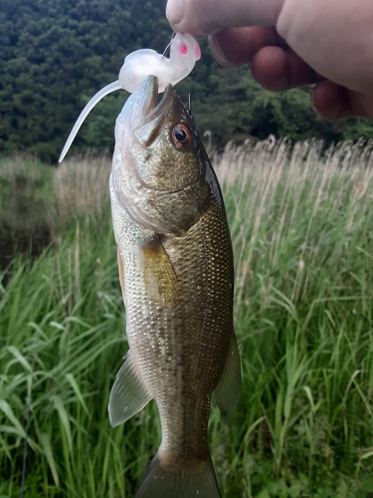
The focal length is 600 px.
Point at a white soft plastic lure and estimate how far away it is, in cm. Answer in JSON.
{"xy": [143, 70], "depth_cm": 26.7}
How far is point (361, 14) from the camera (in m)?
0.255
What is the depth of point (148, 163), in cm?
26.9
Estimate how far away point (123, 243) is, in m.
0.266
